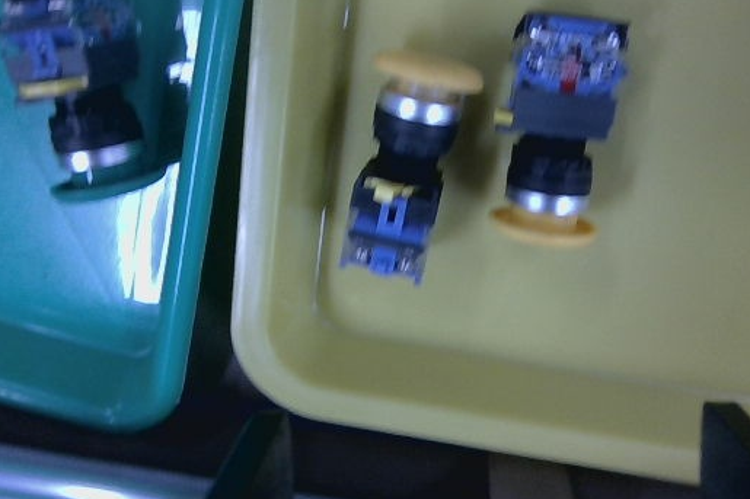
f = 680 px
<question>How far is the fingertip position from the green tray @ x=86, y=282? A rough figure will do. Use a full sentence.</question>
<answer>The green tray @ x=86, y=282 lies roughly 8 in from the fingertips.</answer>
